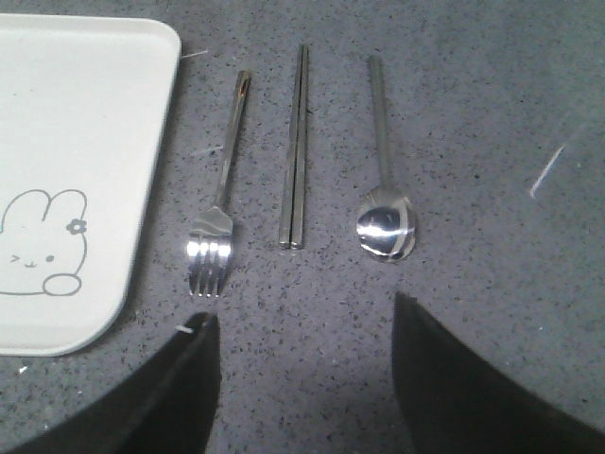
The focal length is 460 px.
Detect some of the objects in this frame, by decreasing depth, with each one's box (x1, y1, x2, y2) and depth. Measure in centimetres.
white tray: [0, 14, 181, 356], 33.7 cm
metal chopstick: [279, 44, 309, 249], 28.9 cm
metal spoon: [356, 56, 416, 262], 28.7 cm
metal fork: [186, 71, 251, 297], 27.7 cm

